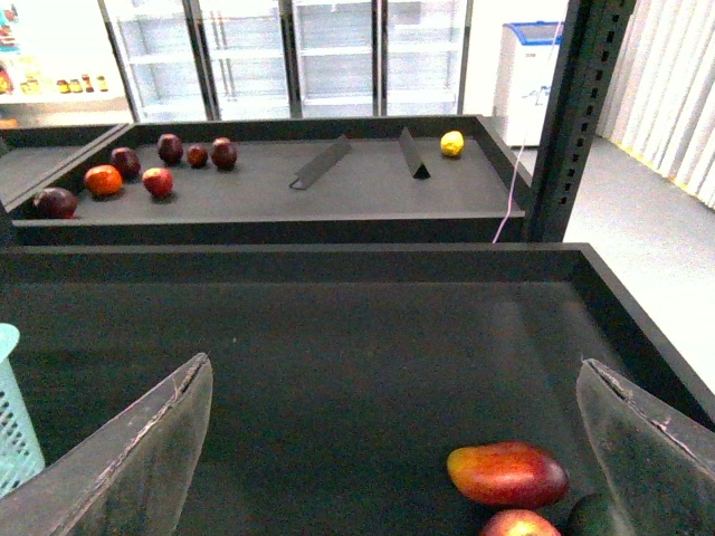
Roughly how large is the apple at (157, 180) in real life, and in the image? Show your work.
Actual size: about 7.6 cm
Opposite edges: (157, 168), (157, 197)
Apparent size = 197 - 168 = 29 px
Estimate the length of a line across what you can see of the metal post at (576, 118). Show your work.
Actual size: about 7.8 cm
Opposite edges: (548, 110), (596, 125)
Apparent size = sqrt((596 - 548)^2 + (125 - 110)^2) = 50 px
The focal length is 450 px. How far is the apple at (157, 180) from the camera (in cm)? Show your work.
Depth = focal length * actual size / apparent size = 450 * 7.6 / 29 = 117.9 cm
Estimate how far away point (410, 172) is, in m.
1.300
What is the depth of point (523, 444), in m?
0.492
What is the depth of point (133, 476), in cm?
6.9
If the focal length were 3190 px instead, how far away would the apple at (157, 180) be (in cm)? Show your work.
Depth = focal length * actual size / apparent size = 3190 * 7.6 / 29 = 836.0 cm
